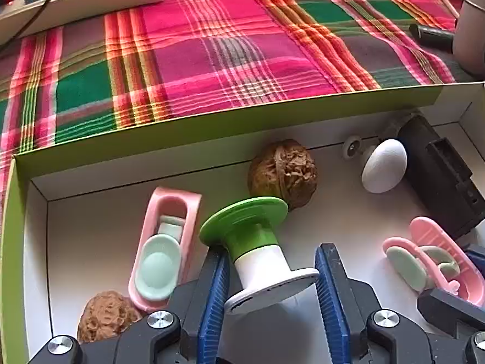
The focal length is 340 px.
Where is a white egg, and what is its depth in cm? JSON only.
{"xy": [384, 166], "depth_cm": 13.8}
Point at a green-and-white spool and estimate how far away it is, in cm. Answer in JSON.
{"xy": [257, 253], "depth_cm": 10.5}
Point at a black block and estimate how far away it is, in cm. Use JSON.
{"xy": [444, 179], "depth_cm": 13.8}
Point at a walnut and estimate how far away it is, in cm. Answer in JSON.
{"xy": [106, 317], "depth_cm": 8.5}
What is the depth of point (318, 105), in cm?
13.8
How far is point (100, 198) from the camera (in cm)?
13.5
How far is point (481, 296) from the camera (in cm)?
11.1
